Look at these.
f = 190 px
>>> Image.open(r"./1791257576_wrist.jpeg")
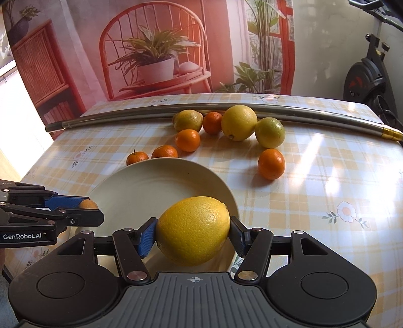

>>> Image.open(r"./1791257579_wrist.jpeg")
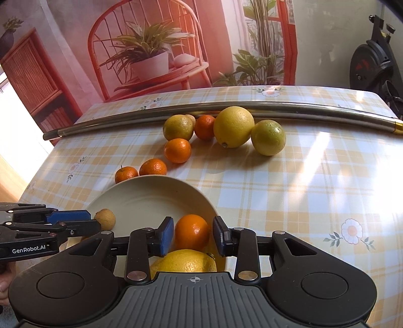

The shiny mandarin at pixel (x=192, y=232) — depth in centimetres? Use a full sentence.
In camera coordinates, the shiny mandarin at pixel (x=192, y=232) has a depth of 16.1 centimetres.
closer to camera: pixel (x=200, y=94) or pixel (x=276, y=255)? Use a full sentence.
Comparing pixel (x=200, y=94) and pixel (x=276, y=255), the smaller distance from the camera belongs to pixel (x=276, y=255).
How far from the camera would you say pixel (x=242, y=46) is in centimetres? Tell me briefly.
The depth of pixel (x=242, y=46) is 62.5 centimetres.
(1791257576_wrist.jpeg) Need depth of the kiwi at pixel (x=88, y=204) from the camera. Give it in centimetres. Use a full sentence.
The range from the camera to the kiwi at pixel (x=88, y=204) is 18.4 centimetres.
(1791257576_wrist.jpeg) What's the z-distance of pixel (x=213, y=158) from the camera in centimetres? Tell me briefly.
Pixel (x=213, y=158) is at a depth of 27.6 centimetres.
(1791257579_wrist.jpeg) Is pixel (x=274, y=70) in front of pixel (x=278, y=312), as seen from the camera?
nope
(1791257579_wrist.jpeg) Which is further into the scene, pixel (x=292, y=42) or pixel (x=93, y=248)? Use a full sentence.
Between pixel (x=292, y=42) and pixel (x=93, y=248), the greater distance from the camera belongs to pixel (x=292, y=42).
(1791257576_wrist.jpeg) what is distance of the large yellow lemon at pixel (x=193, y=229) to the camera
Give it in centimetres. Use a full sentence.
The estimated depth of the large yellow lemon at pixel (x=193, y=229) from the camera is 11.2 centimetres.
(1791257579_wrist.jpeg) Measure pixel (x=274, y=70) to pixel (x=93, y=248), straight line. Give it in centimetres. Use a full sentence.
The real-world distance between pixel (x=274, y=70) and pixel (x=93, y=248) is approximately 94.9 centimetres.
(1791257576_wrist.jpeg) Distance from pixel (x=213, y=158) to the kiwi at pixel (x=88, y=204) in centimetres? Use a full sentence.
The Euclidean distance from the kiwi at pixel (x=88, y=204) to pixel (x=213, y=158) measures 18.2 centimetres.
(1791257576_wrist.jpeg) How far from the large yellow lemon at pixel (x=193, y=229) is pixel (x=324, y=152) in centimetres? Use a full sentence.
distance from pixel (x=324, y=152) to the large yellow lemon at pixel (x=193, y=229) is roughly 25.5 centimetres
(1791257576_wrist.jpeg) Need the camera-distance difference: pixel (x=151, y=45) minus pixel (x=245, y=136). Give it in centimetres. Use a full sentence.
Subtracting the depth of pixel (x=245, y=136) from that of pixel (x=151, y=45) gives 28.2 centimetres.
